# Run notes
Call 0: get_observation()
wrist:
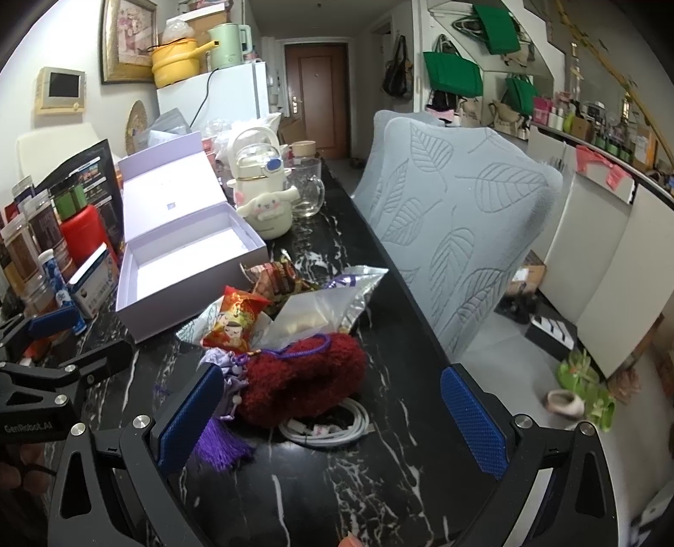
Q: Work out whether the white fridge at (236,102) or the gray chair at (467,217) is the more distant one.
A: The white fridge.
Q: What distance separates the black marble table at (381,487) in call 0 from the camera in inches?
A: 6.1 in.
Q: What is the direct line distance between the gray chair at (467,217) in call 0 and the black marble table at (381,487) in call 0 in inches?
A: 14.9 in.
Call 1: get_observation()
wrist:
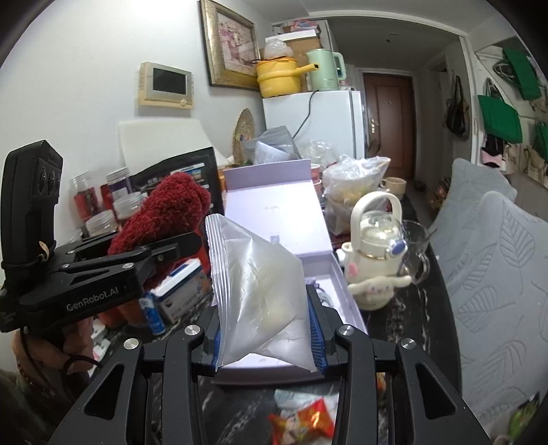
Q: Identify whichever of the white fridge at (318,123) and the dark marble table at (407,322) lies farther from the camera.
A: The white fridge.
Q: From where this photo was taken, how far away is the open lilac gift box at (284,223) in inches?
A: 17.8 in.
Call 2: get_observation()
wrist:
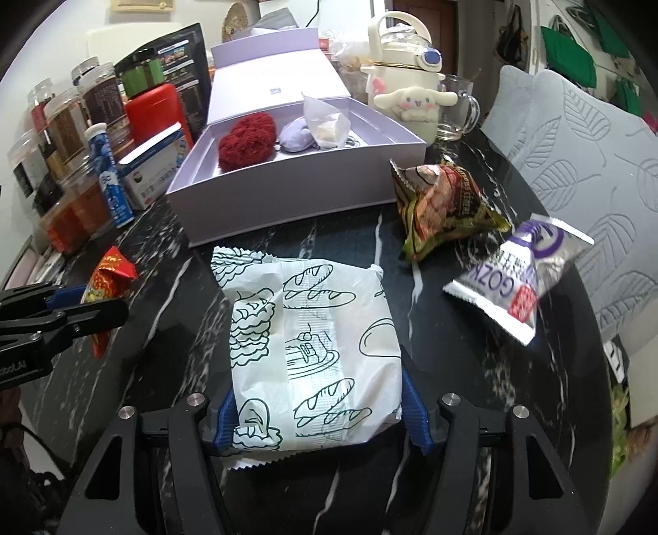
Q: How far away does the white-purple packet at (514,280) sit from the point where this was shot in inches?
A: 4.7 in.
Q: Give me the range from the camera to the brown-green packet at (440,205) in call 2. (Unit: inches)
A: 6.1 in.
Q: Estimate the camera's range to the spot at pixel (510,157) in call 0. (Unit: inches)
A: 12.6 in.
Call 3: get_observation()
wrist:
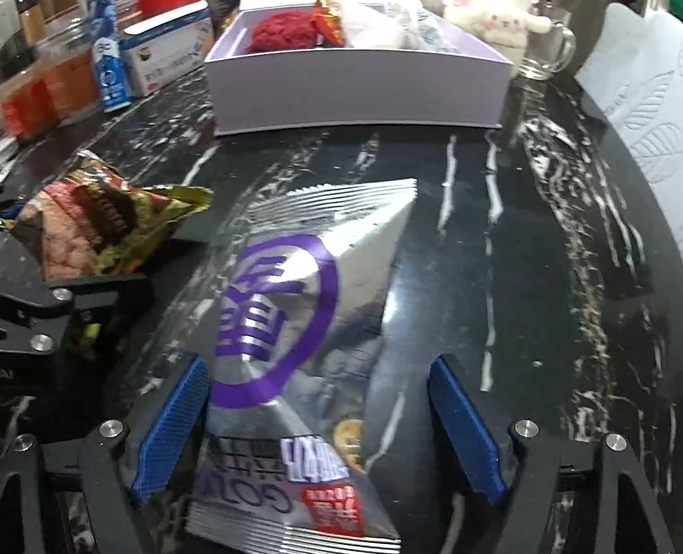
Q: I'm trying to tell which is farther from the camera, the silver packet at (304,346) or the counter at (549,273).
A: The counter.
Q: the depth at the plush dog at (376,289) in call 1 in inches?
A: 10.6 in.
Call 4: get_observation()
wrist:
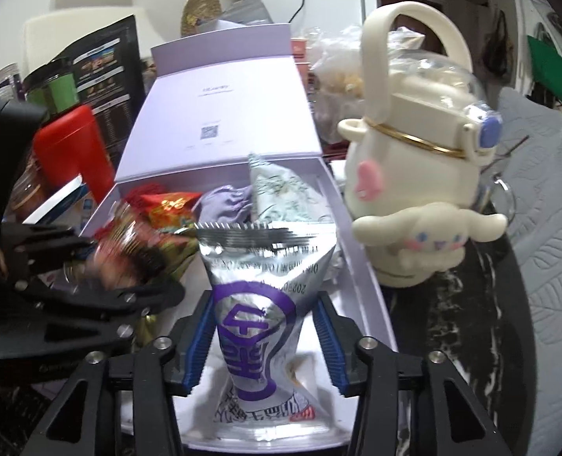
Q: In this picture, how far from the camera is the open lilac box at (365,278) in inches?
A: 5.1 in.
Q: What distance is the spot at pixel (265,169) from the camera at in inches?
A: 6.8 in.
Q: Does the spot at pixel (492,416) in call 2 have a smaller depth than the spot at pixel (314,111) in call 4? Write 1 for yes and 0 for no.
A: 1
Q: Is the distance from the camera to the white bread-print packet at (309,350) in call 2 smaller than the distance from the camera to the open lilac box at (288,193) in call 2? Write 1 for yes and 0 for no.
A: 1
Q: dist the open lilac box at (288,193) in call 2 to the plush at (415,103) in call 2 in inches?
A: 7.2 in.
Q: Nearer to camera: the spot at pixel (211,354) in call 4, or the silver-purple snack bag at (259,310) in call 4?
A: The silver-purple snack bag at (259,310) in call 4.
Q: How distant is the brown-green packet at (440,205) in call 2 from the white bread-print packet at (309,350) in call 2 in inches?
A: 5.2 in.
